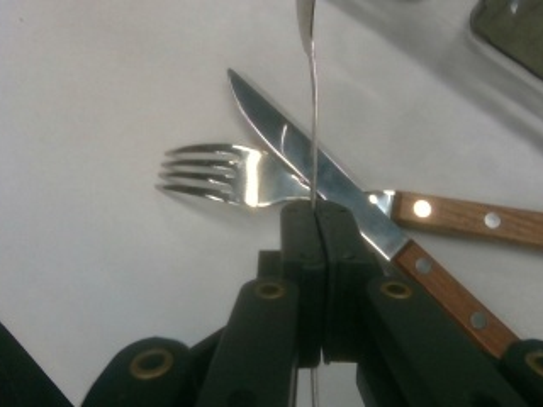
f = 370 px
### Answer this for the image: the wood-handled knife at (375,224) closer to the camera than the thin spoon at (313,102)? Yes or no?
yes

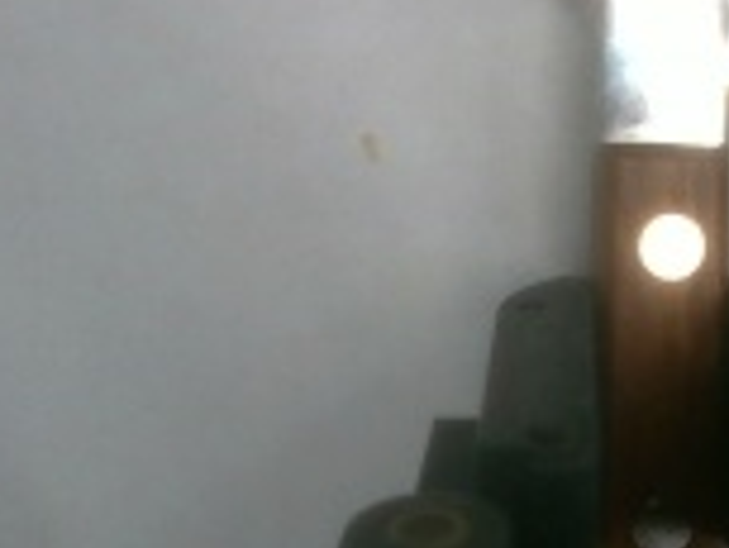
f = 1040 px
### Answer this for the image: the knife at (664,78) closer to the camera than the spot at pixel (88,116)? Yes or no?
yes

